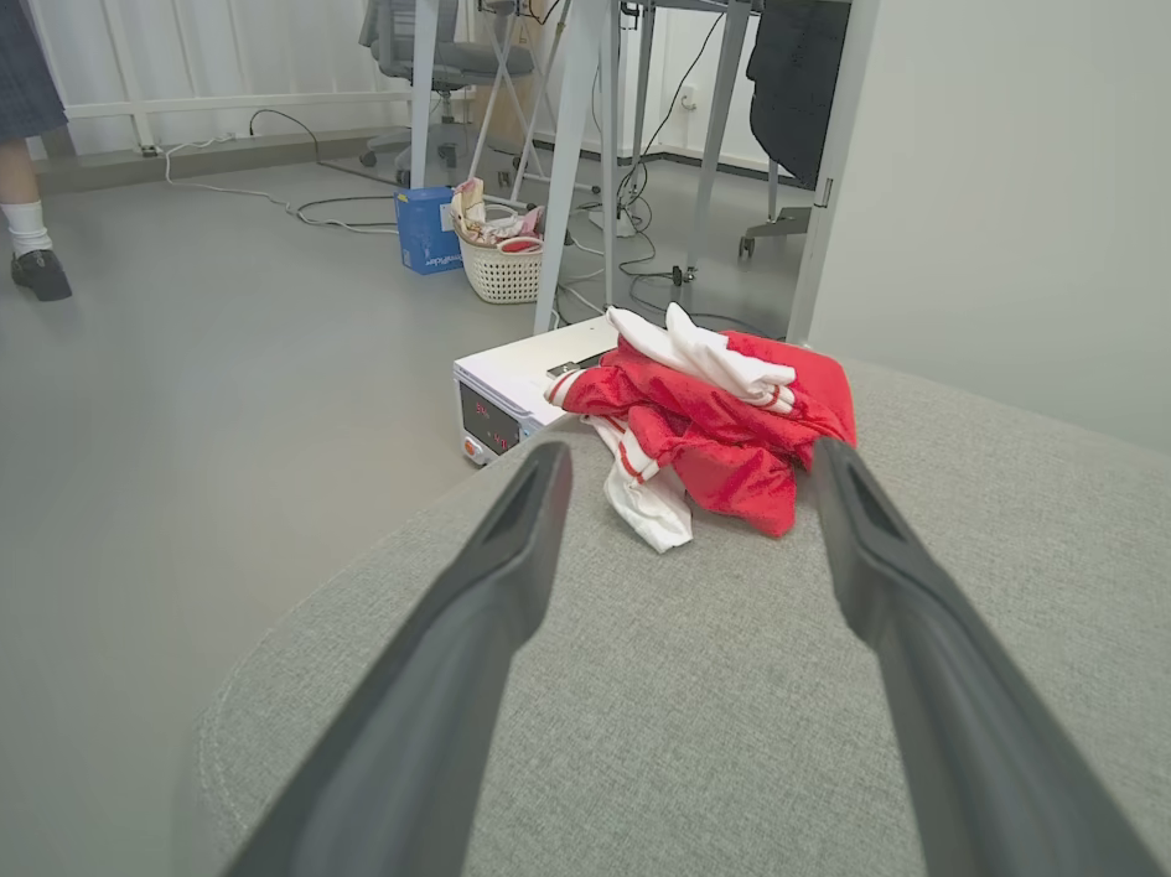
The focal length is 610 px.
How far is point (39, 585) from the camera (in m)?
0.685
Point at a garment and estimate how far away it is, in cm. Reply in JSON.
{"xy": [720, 404], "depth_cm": 31.5}
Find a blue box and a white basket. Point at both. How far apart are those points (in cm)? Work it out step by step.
Blue box: at (428, 239), depth ≈ 152.1 cm
White basket: at (504, 270), depth ≈ 139.0 cm
Gap in the image plane ≈ 25.6 cm
Depth gap = 152.1 - 139.0 = 13.1 cm
Straight-line distance = sqrt(gap in the image plane^2 + depth gap^2) = sqrt(25.6^2 + 13.1^2) = 28.8 cm
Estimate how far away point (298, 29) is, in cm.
229.3
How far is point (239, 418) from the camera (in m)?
0.990
